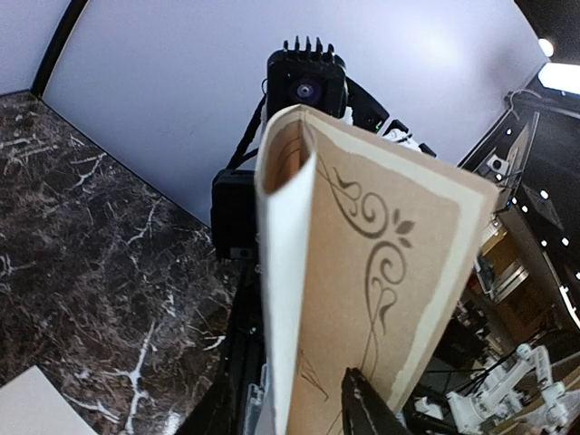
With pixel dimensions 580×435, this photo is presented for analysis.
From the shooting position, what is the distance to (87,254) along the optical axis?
16.30 inches

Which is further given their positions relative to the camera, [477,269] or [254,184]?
[477,269]

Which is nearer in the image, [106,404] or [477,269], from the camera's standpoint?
[106,404]

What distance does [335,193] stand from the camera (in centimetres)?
7.1

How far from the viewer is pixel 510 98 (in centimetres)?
57.7

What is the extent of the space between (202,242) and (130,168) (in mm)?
288

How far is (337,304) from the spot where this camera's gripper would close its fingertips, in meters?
0.036

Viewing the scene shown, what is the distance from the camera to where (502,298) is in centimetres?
442.8

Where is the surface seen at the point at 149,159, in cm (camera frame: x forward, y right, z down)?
(71.0, -32.7, -14.5)

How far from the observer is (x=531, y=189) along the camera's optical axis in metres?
4.036

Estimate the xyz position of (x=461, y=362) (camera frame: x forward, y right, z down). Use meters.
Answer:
(3.200, 2.272, 1.812)

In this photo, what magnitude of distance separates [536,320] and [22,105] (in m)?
6.175

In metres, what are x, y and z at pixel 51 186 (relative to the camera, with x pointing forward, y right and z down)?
(0.444, -0.408, -0.057)

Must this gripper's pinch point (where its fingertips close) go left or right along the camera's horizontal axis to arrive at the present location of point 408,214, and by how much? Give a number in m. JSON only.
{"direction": "right", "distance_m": 0.022}

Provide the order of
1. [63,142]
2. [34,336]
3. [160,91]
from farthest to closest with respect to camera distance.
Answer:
1. [160,91]
2. [63,142]
3. [34,336]

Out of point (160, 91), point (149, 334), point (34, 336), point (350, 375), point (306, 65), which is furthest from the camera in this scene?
point (160, 91)

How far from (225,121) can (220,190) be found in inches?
21.10

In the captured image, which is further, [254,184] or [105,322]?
[105,322]

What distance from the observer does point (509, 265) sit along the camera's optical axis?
4593 millimetres

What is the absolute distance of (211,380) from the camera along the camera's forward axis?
40.8cm

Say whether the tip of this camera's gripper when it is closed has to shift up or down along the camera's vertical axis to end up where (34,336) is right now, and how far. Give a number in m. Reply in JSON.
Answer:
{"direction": "down", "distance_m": 0.085}

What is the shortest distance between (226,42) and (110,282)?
20.69 inches

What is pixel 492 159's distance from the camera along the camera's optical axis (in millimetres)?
653

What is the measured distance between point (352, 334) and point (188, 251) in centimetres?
55.5

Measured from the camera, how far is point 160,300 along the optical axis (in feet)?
1.505

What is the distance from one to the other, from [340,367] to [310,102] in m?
0.118

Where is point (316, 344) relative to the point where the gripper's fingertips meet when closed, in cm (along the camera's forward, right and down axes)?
(0.6, 0.9, -1.2)
